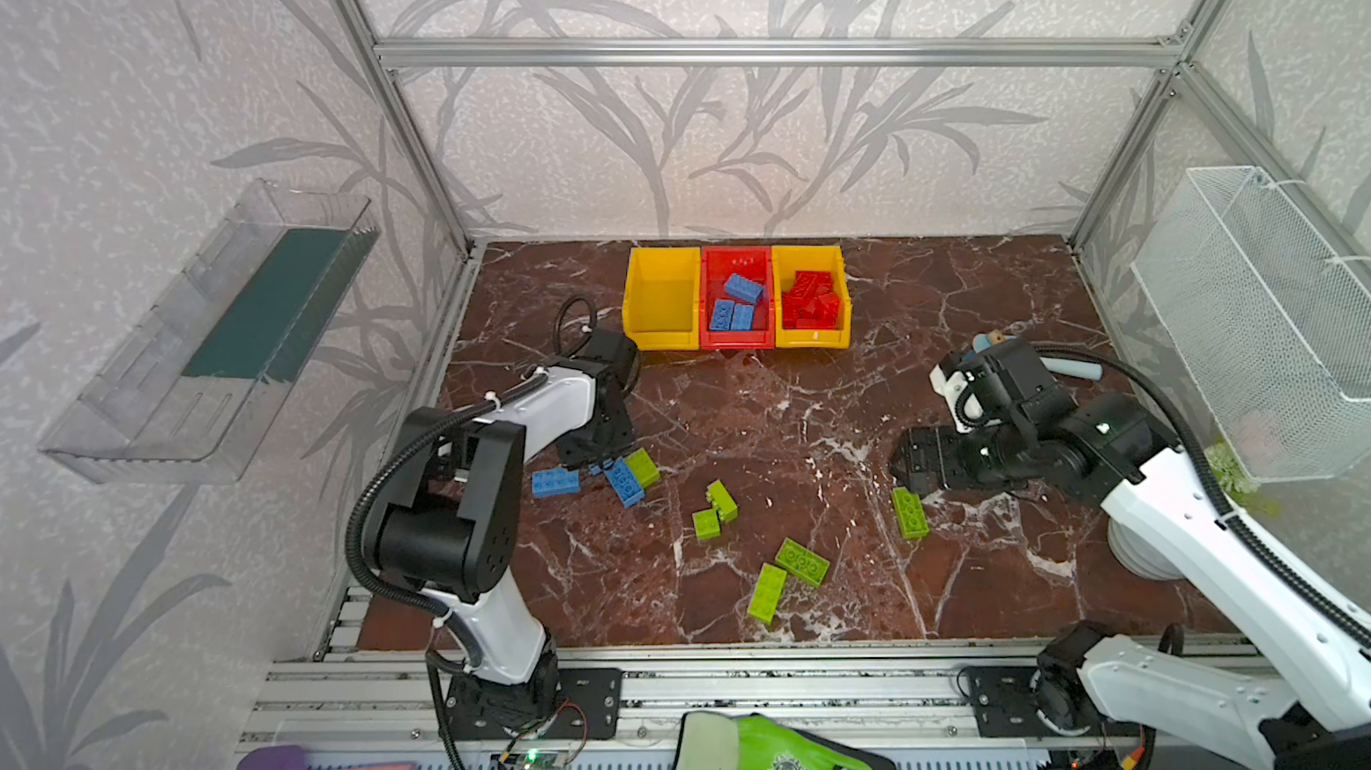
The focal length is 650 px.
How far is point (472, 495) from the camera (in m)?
0.483
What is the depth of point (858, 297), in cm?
115.1
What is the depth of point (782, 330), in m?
1.041
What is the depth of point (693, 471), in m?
0.941
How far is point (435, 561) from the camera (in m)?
0.474
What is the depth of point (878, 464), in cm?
94.0
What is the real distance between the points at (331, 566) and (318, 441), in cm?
17.8
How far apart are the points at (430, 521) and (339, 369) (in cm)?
54.8
